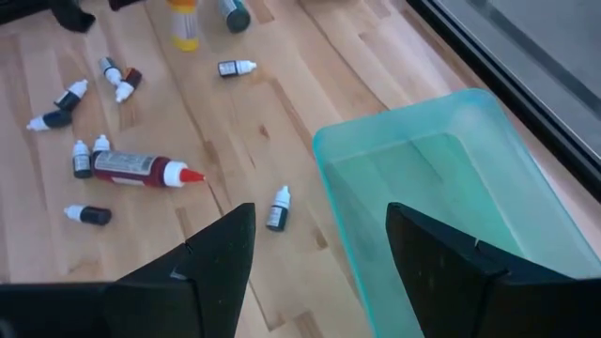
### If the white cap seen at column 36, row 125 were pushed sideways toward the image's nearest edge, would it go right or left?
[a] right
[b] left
[b] left

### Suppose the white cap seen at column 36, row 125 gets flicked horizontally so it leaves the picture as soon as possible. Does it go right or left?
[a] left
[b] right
[a] left

